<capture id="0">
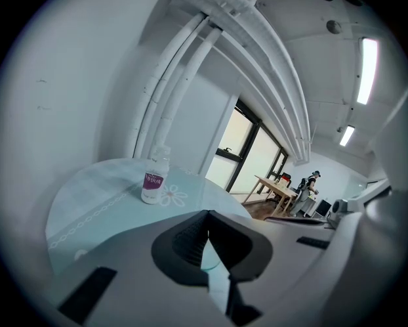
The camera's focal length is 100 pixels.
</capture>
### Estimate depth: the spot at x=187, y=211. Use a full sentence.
The depth of the spot at x=187, y=211 is 0.339 meters.

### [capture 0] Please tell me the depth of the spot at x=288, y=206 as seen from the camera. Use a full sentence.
The z-distance from the camera to the spot at x=288, y=206 is 2.906 meters.

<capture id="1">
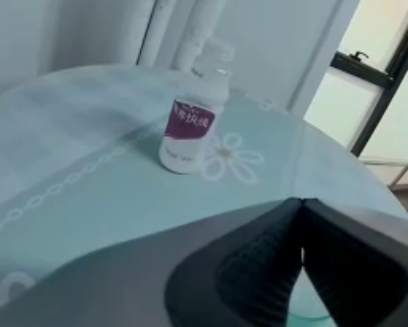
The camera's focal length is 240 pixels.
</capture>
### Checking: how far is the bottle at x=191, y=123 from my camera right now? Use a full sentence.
The camera sees the bottle at x=191, y=123 at a depth of 0.317 meters.

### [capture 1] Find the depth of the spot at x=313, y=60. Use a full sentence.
The spot at x=313, y=60 appears at a camera distance of 0.929 meters.

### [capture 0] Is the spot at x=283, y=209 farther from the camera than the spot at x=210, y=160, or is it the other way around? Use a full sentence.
Checking the spot at x=283, y=209 against the spot at x=210, y=160, the farther from the camera turns out to be the spot at x=283, y=209.

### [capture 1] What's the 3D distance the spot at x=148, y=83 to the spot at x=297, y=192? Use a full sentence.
The actual distance between the spot at x=148, y=83 and the spot at x=297, y=192 is close to 0.411 meters.

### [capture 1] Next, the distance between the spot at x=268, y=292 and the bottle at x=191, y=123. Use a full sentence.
As the crow flies, the spot at x=268, y=292 to the bottle at x=191, y=123 is 0.252 meters.

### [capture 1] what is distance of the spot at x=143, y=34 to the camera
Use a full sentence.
The distance from the camera to the spot at x=143, y=34 comes out to 0.628 meters.

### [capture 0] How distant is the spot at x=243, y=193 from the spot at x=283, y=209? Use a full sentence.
Going straight from the spot at x=283, y=209 to the spot at x=243, y=193 covers 1.800 meters.

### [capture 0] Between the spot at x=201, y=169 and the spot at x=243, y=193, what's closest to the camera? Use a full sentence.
When the spot at x=201, y=169 and the spot at x=243, y=193 are compared by distance to the camera, the closer is the spot at x=201, y=169.

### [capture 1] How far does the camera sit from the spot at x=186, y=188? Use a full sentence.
From the look of it, the spot at x=186, y=188 is 0.356 meters from the camera.

